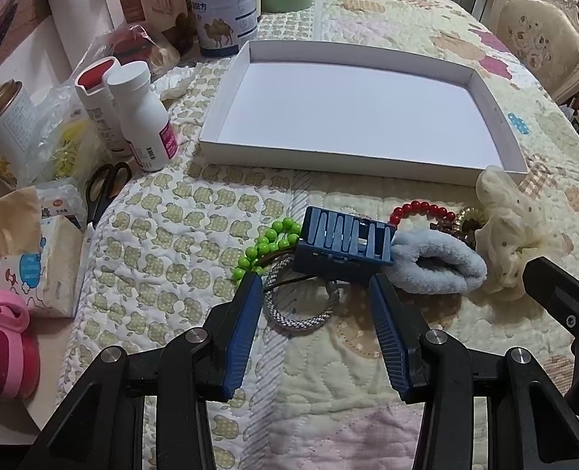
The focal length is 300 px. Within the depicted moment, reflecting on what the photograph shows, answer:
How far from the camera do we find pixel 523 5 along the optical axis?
507mm

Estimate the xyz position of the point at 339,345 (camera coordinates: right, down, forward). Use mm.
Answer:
(35, 81, 203)

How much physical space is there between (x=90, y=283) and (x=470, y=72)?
1.757 feet

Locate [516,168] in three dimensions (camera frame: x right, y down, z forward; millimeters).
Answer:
(247, -68, 247)

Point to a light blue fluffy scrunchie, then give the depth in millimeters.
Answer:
(437, 266), 189 millimeters

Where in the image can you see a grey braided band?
(299, 324)

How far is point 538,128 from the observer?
310 mm

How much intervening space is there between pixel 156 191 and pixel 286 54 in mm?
262

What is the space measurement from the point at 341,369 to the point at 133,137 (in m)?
0.26

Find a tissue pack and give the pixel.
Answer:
(34, 257)

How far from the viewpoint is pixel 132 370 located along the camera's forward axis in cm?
7.2

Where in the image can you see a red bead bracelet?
(418,209)

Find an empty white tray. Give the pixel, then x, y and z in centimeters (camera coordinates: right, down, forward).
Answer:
[500, 138], at (25.4, -11.3, 27.6)

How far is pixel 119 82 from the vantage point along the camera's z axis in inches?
7.50

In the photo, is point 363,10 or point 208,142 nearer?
point 208,142

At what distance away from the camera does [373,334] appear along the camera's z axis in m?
0.21

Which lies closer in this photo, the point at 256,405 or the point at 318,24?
the point at 256,405

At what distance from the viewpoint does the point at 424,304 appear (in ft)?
0.69

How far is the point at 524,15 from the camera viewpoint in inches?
20.63

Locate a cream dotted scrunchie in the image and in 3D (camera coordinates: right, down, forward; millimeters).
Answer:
(504,228), at (165, -2, 185)

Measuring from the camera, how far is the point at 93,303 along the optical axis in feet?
0.71

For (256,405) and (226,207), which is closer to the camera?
(256,405)

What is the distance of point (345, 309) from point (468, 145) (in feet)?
0.78
